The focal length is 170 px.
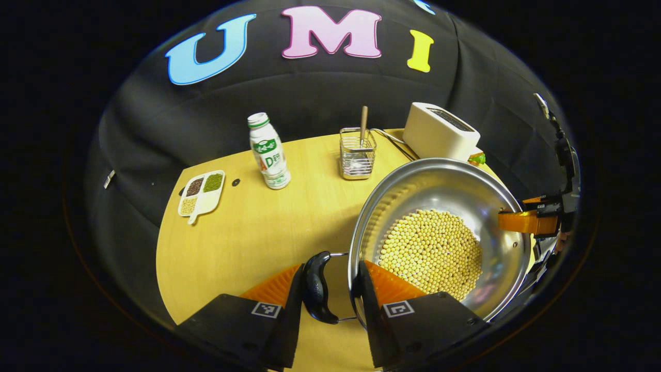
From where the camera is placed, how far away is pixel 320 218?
0.335 meters

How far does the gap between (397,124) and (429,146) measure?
0.363 metres

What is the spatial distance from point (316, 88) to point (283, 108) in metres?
0.144

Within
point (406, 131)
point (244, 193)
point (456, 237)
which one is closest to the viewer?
point (456, 237)

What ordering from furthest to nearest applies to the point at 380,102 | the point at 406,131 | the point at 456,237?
1. the point at 380,102
2. the point at 406,131
3. the point at 456,237

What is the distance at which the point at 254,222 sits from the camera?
0.331 m

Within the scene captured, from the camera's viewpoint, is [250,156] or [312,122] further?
[312,122]

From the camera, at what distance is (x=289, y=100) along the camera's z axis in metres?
0.493

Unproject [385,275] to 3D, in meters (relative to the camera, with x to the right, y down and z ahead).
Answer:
(0.043, 0.076, 0.107)

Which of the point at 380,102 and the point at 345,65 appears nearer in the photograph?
the point at 345,65

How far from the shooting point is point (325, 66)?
415mm

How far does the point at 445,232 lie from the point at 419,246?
0.054m

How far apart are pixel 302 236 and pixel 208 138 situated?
1.718 feet

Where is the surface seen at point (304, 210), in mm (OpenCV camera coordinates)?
(-55, 51, 351)

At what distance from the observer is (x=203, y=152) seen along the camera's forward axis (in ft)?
1.575

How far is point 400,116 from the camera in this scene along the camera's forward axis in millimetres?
652

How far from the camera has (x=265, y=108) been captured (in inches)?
19.25

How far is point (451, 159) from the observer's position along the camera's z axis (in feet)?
0.605

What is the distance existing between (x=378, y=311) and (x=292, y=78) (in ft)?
2.091

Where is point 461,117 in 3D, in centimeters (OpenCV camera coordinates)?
(79.5, -49.2, 66.7)

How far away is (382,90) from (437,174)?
0.542 meters

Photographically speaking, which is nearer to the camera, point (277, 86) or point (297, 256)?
point (297, 256)

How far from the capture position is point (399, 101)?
581mm
